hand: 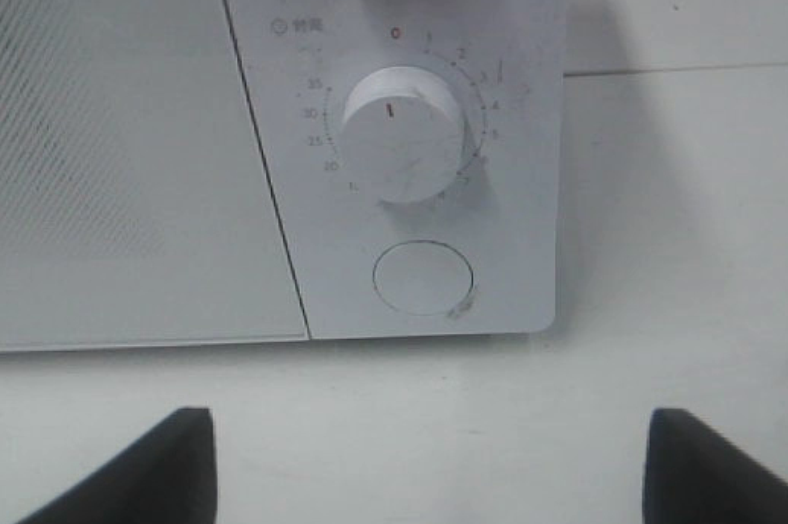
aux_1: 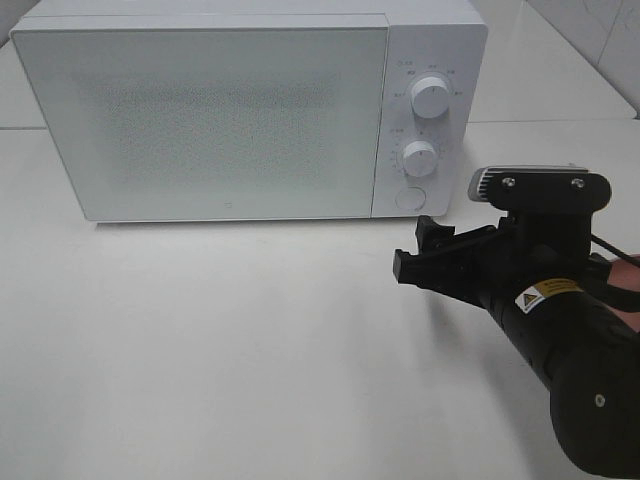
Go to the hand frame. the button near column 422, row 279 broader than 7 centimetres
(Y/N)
N.
